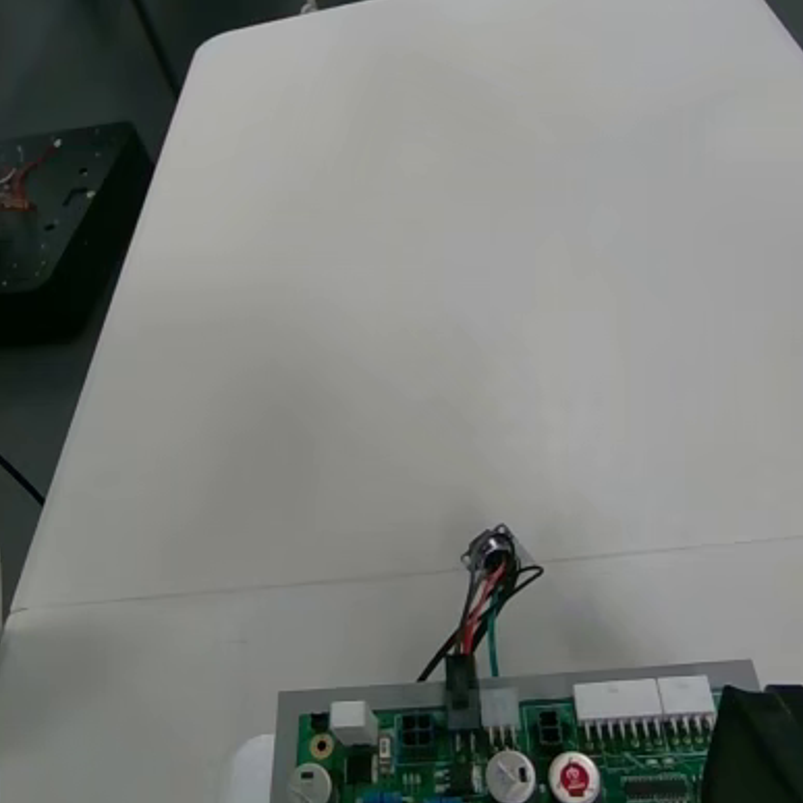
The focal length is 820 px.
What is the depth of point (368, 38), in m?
1.08
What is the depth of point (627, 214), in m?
0.72
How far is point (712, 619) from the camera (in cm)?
46.6
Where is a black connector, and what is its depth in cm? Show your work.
Pixel: (461, 677)
Endpoints: (461, 654), (464, 731)
Apparent size = √((464 − 461)² + (731 − 654)²) = 77 px
Physical size ≈ 2.8 cm
Depth = focal length × physical size ÷ apparent size = 820 × 2.8 ÷ 77 = 29.8 cm
